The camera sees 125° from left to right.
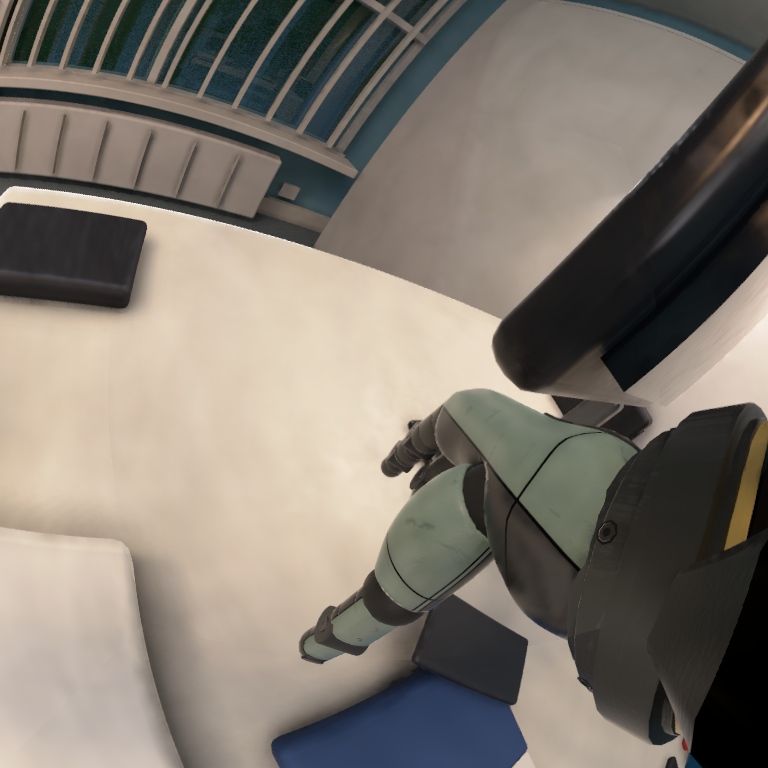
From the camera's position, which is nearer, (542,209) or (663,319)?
(663,319)

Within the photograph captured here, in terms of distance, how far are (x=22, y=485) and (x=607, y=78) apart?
1816mm

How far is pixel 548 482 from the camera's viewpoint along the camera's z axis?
6.3 centimetres

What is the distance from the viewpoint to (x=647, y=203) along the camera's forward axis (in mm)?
121

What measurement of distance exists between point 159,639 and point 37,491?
13.9 cm

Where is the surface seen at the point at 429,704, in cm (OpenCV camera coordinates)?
(3.7, 25.8, 19.8)

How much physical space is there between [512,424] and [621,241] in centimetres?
12.3

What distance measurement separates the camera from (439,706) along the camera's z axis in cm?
20.0

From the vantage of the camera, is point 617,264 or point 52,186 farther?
point 52,186

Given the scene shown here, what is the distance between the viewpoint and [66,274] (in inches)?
9.45

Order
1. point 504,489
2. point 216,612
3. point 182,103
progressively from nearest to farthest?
1. point 504,489
2. point 216,612
3. point 182,103

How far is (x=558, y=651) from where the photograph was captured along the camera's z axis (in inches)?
13.54

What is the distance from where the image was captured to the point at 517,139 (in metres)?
1.133

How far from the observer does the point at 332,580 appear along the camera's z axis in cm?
27.0

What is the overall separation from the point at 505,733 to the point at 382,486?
30.3 cm

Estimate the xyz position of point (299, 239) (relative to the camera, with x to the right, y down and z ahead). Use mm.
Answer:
(-589, -1007, 2263)

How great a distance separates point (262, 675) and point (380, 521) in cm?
19.4

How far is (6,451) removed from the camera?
15.3 cm

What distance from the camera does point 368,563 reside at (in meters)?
0.302

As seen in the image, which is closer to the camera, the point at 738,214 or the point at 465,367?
the point at 738,214

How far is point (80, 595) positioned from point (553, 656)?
0.516 metres

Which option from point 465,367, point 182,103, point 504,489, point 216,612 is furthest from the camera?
point 182,103

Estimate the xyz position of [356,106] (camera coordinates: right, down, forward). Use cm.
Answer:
(-16.3, -164.6, 162.8)
